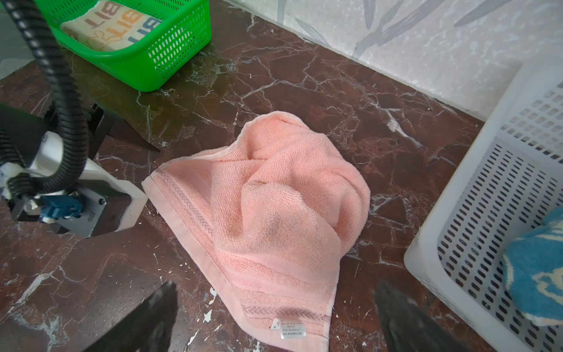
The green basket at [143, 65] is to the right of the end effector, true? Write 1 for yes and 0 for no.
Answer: 0
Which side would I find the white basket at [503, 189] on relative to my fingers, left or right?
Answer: Right.
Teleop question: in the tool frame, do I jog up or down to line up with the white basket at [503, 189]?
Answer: Down.
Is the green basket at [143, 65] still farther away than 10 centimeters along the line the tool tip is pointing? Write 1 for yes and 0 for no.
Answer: 1
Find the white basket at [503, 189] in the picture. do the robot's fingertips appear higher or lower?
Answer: Lower.
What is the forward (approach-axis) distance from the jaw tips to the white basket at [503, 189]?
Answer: 18.7 centimeters.
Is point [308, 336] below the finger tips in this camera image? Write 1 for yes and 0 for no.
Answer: 1.
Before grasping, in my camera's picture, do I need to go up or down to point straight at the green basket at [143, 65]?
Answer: Up.
